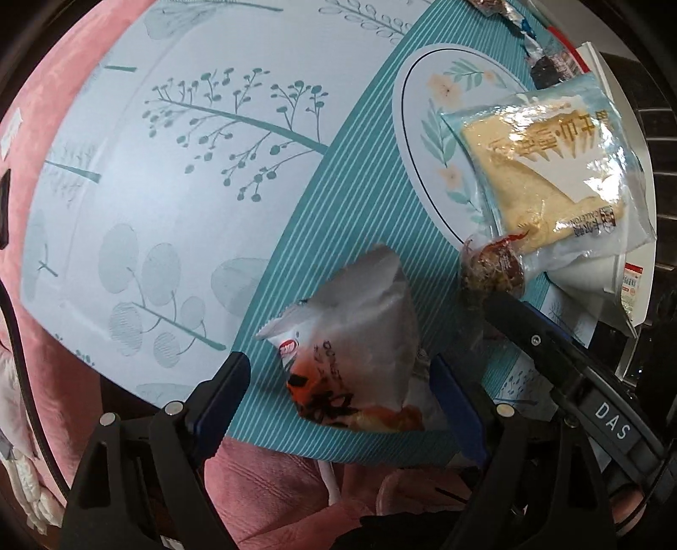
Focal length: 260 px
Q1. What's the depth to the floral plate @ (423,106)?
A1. About 0.140 m from the camera.

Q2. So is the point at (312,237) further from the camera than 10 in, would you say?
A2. No.

